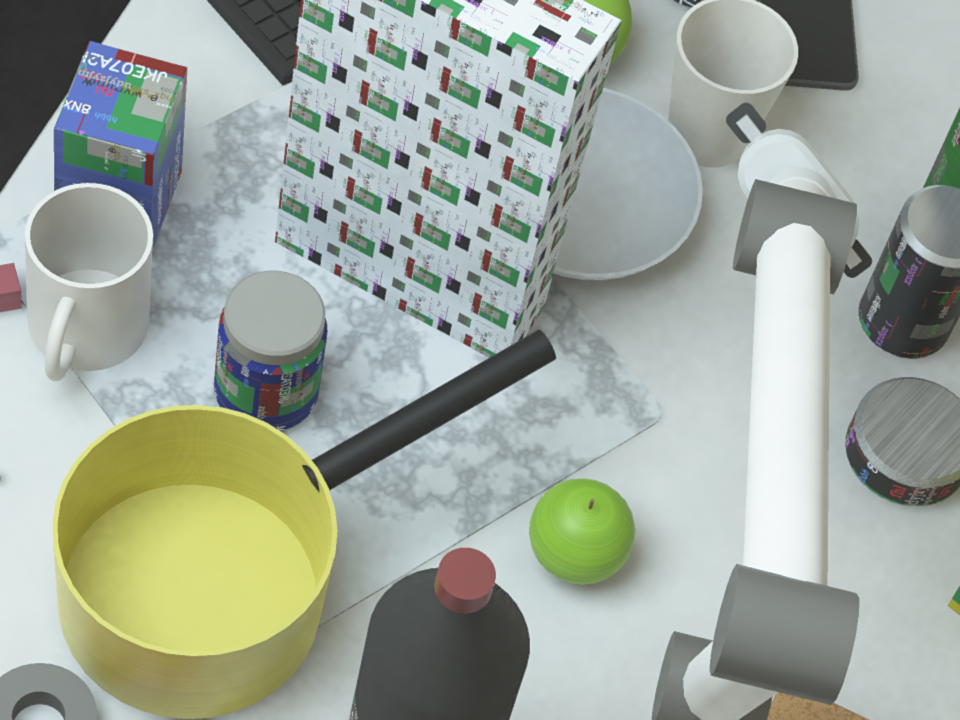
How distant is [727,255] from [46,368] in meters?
0.49

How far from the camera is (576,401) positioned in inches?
71.21

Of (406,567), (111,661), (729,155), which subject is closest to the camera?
(111,661)

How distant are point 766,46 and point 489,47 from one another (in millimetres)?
384

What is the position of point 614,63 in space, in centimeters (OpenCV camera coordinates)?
(9.8, -21.6, 196.9)

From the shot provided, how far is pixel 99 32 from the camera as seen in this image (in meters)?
3.02

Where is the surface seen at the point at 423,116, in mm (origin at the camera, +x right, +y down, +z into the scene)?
(-35, -149, 1651)

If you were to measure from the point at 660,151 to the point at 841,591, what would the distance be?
669mm

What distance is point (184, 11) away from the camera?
194.4cm

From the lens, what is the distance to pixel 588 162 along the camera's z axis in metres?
1.91

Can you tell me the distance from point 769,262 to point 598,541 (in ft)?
0.88

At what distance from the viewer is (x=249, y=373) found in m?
1.70

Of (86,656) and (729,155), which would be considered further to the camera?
(729,155)

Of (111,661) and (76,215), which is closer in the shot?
(111,661)

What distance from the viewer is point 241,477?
1.72m

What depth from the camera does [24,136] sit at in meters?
2.93

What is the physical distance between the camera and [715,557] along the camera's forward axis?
176.2 centimetres
